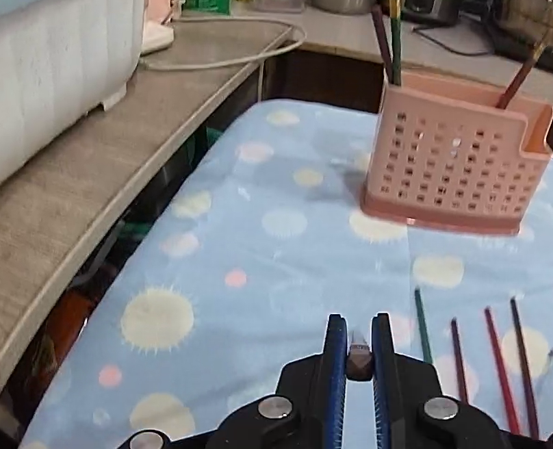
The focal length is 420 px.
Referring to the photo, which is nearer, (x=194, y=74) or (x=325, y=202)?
(x=325, y=202)

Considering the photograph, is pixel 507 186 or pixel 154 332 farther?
pixel 507 186

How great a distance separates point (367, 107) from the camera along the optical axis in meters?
0.929

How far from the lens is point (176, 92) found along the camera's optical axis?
19.90 inches

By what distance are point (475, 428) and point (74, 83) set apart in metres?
0.421

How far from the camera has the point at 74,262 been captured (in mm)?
303

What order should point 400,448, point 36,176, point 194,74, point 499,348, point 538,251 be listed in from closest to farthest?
point 400,448 < point 499,348 < point 36,176 < point 538,251 < point 194,74

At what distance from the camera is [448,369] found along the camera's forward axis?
0.302 metres

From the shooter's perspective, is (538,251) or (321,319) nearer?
(321,319)

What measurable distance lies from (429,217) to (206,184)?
0.248 m

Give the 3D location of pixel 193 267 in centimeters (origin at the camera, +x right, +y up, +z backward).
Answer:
(-7.7, -3.9, -38.0)

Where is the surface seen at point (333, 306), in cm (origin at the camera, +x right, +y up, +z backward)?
(4.8, -7.0, -35.2)

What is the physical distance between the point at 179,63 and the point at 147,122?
0.176 metres

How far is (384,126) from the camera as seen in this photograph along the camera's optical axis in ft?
1.239

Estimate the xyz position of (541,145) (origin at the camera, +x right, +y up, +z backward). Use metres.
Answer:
(0.281, 0.086, -0.382)

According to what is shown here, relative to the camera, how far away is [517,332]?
12.76 inches

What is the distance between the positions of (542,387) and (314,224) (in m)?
0.269

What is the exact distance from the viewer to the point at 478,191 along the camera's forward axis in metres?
0.392

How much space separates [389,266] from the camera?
15.15 inches

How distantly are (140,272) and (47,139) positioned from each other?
0.163 metres

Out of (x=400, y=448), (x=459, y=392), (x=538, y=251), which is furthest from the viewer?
(x=538, y=251)

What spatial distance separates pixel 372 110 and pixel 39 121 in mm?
756

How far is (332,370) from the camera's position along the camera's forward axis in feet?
0.291
